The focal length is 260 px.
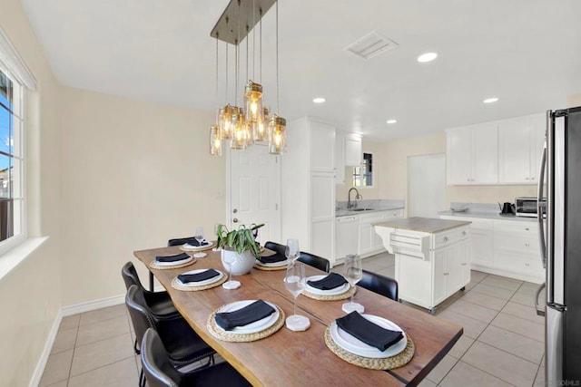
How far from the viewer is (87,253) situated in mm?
2957

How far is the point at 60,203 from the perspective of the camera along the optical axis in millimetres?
2789

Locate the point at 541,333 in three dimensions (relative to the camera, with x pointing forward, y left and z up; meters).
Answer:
(2.41, -2.29, -1.29)

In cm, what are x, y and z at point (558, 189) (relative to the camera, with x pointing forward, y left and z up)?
(139, -142, 2)

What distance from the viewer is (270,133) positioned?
2002 millimetres

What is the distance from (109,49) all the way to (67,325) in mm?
2663

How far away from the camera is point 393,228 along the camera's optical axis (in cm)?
290

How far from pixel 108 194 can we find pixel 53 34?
168 centimetres

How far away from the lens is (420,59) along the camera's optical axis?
2258mm

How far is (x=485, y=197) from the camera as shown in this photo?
467cm

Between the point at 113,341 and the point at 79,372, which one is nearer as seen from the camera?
the point at 79,372

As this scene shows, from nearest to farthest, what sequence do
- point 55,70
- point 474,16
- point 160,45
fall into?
1. point 474,16
2. point 160,45
3. point 55,70

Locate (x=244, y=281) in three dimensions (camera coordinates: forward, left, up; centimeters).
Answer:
(171, 30, -57)

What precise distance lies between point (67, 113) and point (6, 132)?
3.74 ft

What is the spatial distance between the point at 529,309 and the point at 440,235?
133cm

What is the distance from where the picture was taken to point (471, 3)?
1594mm

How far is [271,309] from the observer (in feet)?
4.07

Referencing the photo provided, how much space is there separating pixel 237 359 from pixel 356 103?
3.22 m

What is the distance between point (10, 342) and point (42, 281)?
0.81 metres

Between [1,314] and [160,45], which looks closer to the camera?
[1,314]

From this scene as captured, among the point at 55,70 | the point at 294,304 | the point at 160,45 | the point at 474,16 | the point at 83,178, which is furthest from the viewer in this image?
the point at 83,178

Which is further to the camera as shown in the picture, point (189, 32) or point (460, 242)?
point (460, 242)

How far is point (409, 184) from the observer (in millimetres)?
5879
